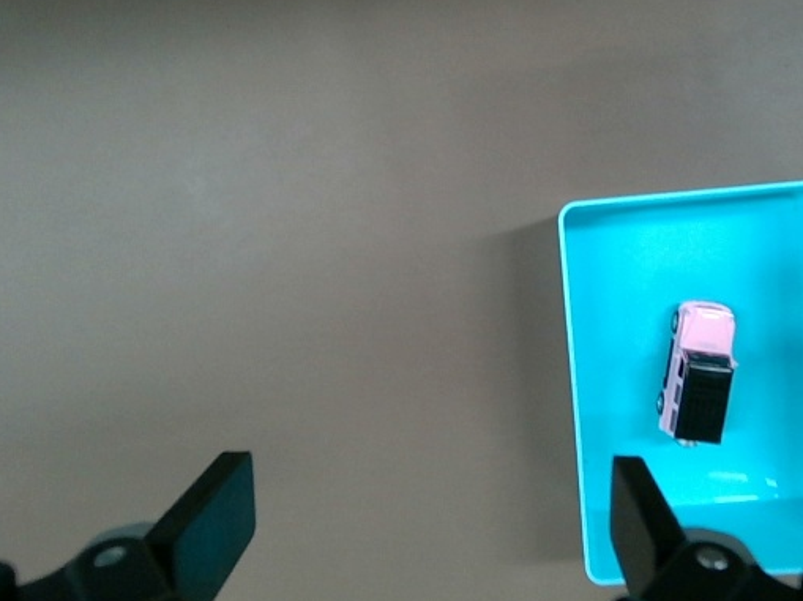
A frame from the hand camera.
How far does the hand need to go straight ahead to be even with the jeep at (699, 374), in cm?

36.1 cm in the pointing direction.

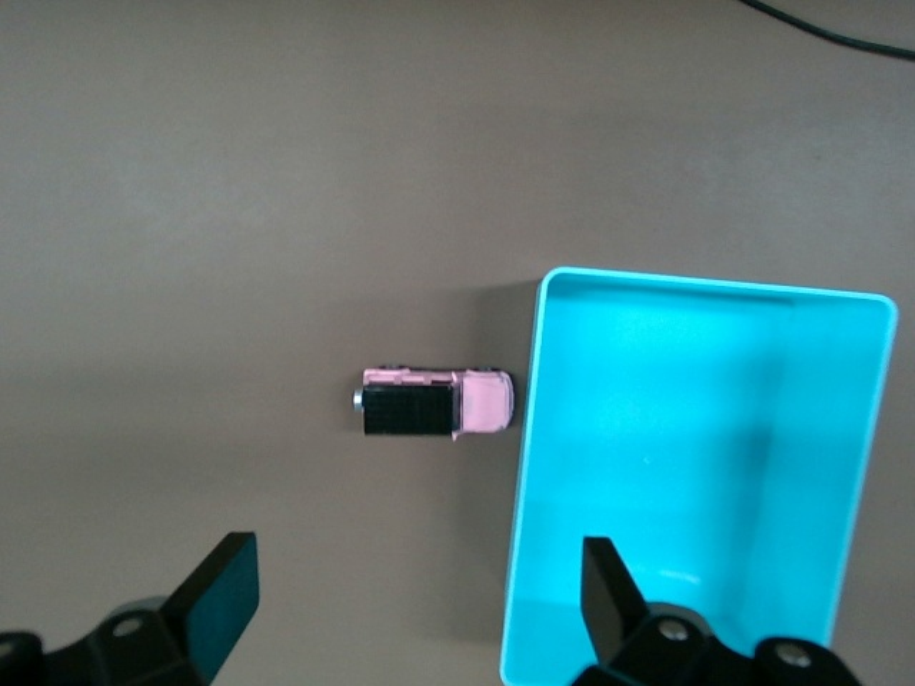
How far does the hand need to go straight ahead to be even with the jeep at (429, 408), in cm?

27.9 cm in the pointing direction.

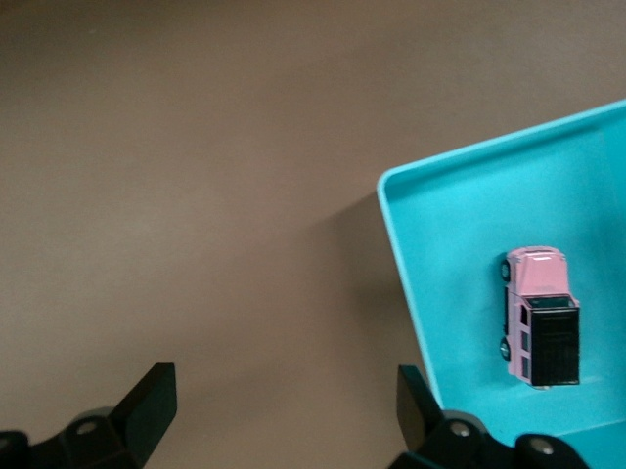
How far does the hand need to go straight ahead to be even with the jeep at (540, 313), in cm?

16.5 cm in the pointing direction.

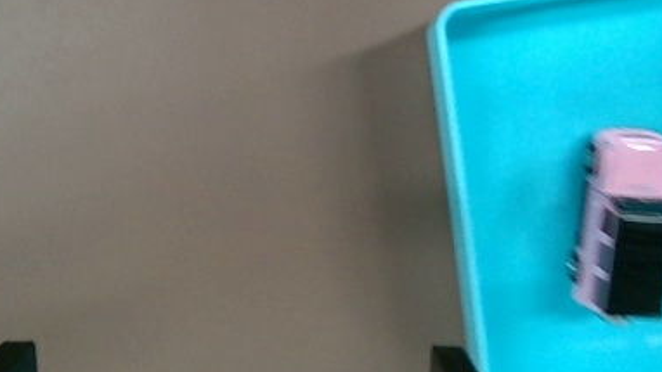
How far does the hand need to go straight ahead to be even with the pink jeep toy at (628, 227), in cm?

26.2 cm in the pointing direction.

